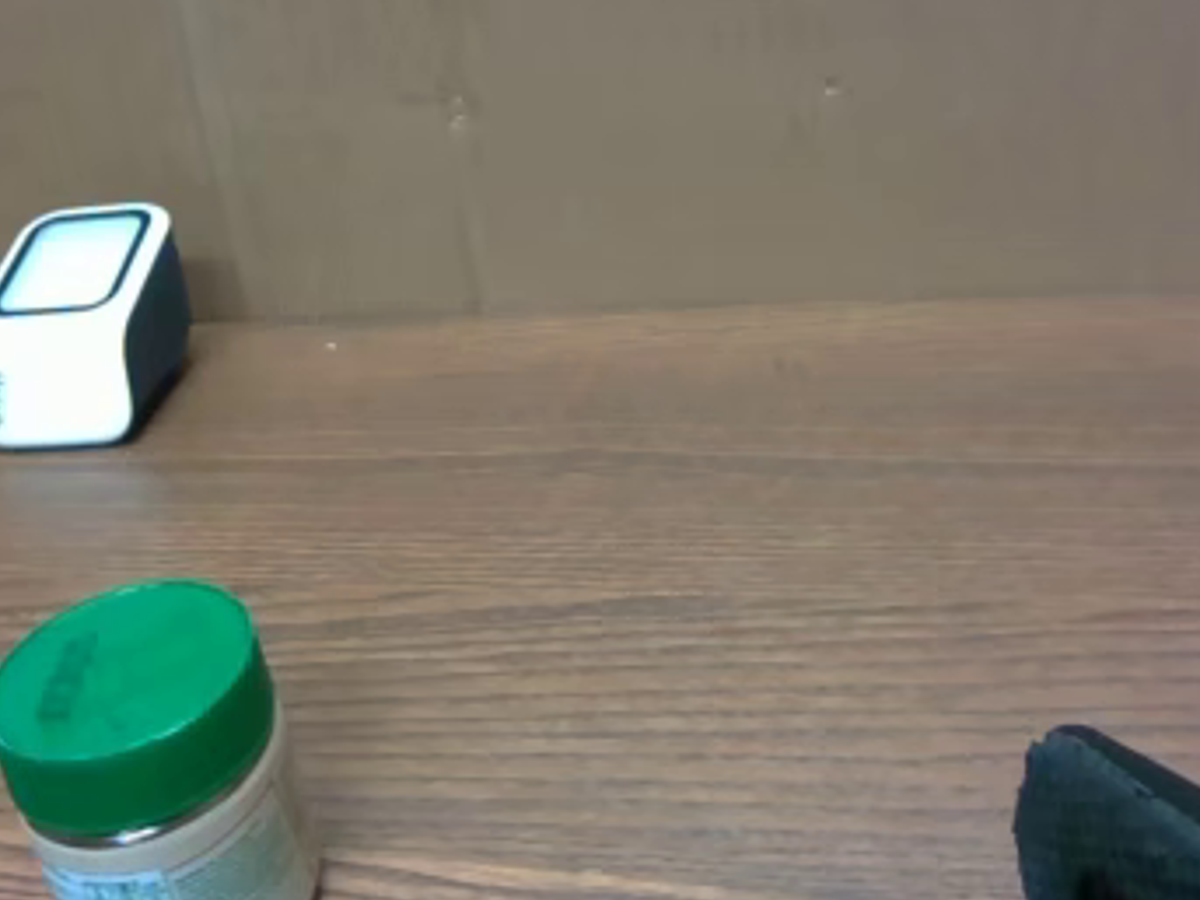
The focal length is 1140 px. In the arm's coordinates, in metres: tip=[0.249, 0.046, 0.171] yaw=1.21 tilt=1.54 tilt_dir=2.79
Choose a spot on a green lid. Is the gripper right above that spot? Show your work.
Green lid: pixel (127, 698)
Spot straight below the gripper: below the image
Error right in the image ~ -0.097 m
Error up in the image ~ 0.131 m
Image right, in the arm's axes = (cos(yaw), sin(yaw)) = (cos(1.21), sin(1.21)) = (0.353, 0.936)
Image up, in the arm's axes = (-sin(yaw), cos(yaw)) = (-0.936, 0.353)
Move = error right * image right + error up * image up = -0.097 * (0.353, 0.936) + 0.131 * (-0.936, 0.353) = (-0.157, -0.045) m
Goal = tip + move = (0.249, 0.046) + (-0.157, -0.045) = (0.092, 0.001) m
Distance to move = sqrt((-0.157)**2 + (-0.045)**2) = 0.163 m
Lined up (within 0.02 m)? 0.163 >= 0.02, so no
